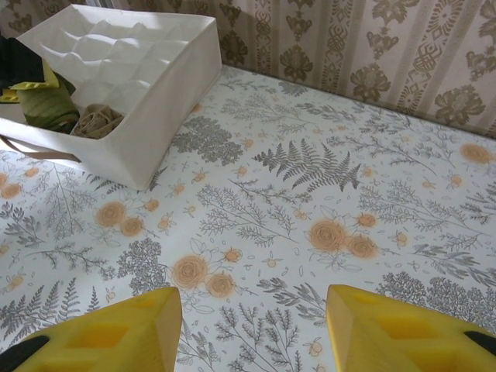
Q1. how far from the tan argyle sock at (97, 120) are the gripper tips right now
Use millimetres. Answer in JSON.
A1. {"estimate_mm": 378}

